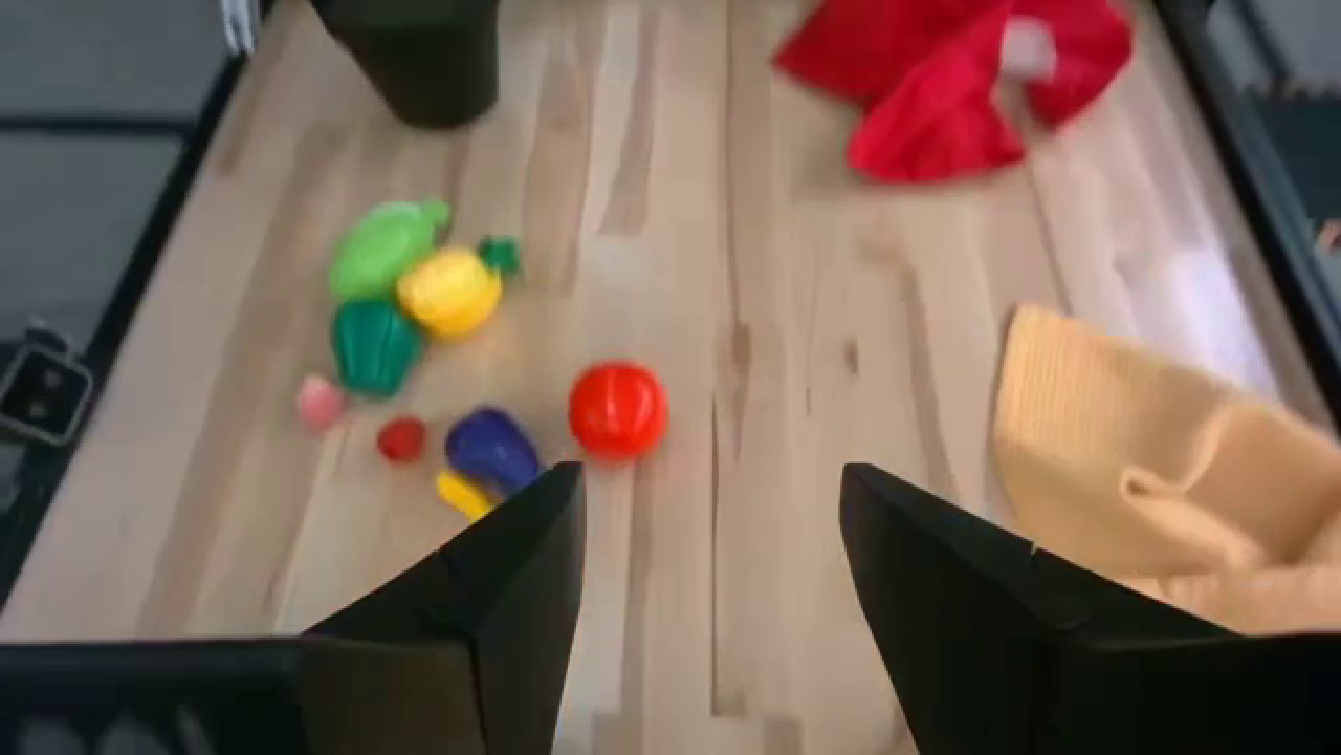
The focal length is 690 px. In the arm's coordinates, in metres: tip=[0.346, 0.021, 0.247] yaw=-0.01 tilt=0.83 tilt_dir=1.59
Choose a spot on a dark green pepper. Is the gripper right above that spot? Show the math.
Dark green pepper: at (374, 334)
Spot straight below the gripper: (697, 650)
Offset right in the picture ≈ -0.175 m
Offset up in the picture ≈ 0.154 m
Picture right, in the arm's axes = (cos(yaw), sin(yaw)) = (cos(-0.01), sin(-0.01)) = (1.000, -0.010)
Picture up, in the arm's axes = (-sin(yaw), cos(yaw)) = (0.010, 1.000)
Move = offset right × picture right + offset up × picture up = -0.175 × (1.000, -0.010) + 0.154 × (0.010, 1.000) = (-0.173, 0.156) m
New position = tip + move = (0.346, 0.021) + (-0.173, 0.156) = (0.173, 0.177) m
Distance to move = √((-0.173)² + 0.156²) = 0.233 m
Lined up (within 0.02 m)? 0.233 ≥ 0.02, so no
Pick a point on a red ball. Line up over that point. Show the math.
Red ball: at (617, 401)
Spot straight below the gripper: (697, 650)
Offset right in the picture ≈ -0.041 m
Offset up in the picture ≈ 0.117 m
Picture right, in the arm's axes = (cos(yaw), sin(yaw)) = (cos(-0.01), sin(-0.01)) = (1.000, -0.010)
Picture up, in the arm's axes = (-sin(yaw), cos(yaw)) = (0.010, 1.000)
Move = offset right × picture right + offset up × picture up = -0.041 × (1.000, -0.010) + 0.117 × (0.010, 1.000) = (-0.040, 0.117) m
New position = tip + move = (0.346, 0.021) + (-0.040, 0.117) = (0.306, 0.138) m
Distance to move = √((-0.040)² + 0.117²) = 0.124 m
Lined up before moving (within 0.02 m)? 0.124 ≥ 0.02, so no
